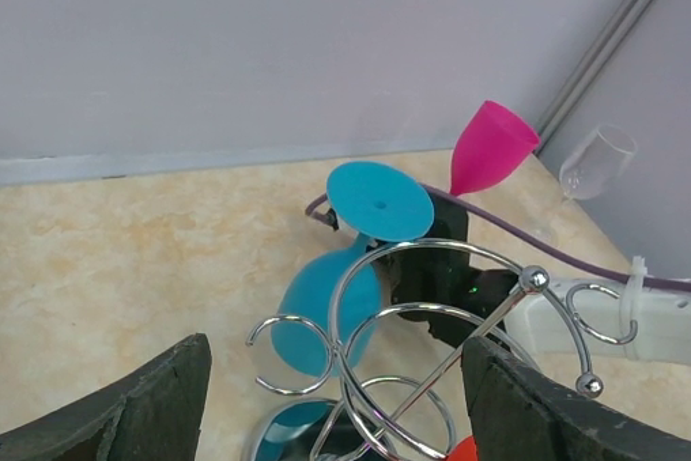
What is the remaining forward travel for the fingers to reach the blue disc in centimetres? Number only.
18.9
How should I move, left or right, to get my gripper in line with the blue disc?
right
